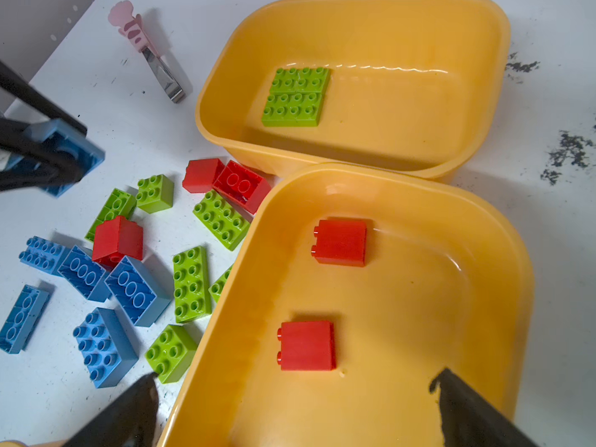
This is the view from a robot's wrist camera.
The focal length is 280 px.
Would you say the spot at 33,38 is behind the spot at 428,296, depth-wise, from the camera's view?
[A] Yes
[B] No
[A] Yes
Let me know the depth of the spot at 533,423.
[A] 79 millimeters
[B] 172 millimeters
[B] 172 millimeters
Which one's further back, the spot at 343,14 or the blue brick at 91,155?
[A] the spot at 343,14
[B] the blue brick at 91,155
[A] the spot at 343,14
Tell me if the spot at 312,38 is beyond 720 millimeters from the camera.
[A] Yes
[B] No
[B] No
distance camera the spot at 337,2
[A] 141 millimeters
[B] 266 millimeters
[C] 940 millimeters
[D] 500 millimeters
[B] 266 millimeters
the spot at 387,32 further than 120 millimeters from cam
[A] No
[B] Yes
[B] Yes
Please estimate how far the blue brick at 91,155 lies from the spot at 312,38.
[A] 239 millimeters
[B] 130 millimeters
[A] 239 millimeters
